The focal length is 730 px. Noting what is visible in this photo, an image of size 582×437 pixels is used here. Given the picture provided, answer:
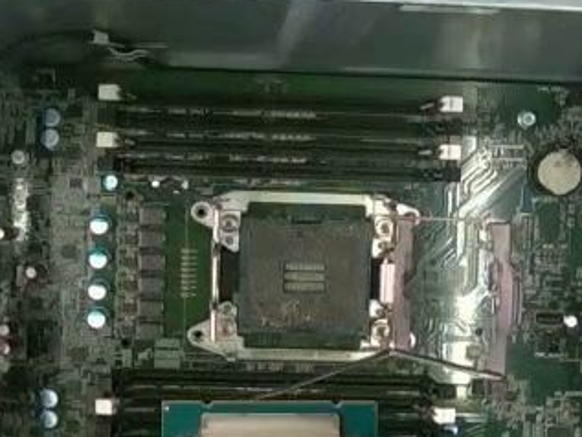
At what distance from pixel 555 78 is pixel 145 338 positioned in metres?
0.218

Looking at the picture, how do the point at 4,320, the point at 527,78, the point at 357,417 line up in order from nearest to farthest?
1. the point at 357,417
2. the point at 4,320
3. the point at 527,78

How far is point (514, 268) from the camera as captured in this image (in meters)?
0.345

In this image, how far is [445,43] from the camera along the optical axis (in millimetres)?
275

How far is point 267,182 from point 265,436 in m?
0.194

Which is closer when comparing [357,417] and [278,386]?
[357,417]

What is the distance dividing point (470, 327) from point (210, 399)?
0.408 feet

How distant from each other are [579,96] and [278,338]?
17.8 cm

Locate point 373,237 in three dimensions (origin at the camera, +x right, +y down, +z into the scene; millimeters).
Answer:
(37, 9, 335)

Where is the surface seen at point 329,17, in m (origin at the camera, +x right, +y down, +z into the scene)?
(0.012, -0.066, 0.241)

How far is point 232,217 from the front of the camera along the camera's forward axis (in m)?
0.325

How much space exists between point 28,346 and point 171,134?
115 millimetres

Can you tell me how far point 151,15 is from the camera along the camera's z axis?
24.6 centimetres

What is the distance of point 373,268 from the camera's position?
13.16 inches

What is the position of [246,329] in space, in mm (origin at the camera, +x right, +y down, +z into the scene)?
(-20, 50, 328)

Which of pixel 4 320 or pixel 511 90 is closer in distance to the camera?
pixel 4 320

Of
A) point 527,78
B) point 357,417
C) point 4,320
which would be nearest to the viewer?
point 357,417

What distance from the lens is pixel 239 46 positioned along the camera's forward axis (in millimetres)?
295

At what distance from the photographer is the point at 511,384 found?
34.7 centimetres

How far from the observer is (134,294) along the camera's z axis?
0.325 m

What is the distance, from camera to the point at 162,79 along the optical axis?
323 millimetres

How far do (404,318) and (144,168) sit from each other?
0.444ft

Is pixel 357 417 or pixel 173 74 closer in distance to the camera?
pixel 357 417
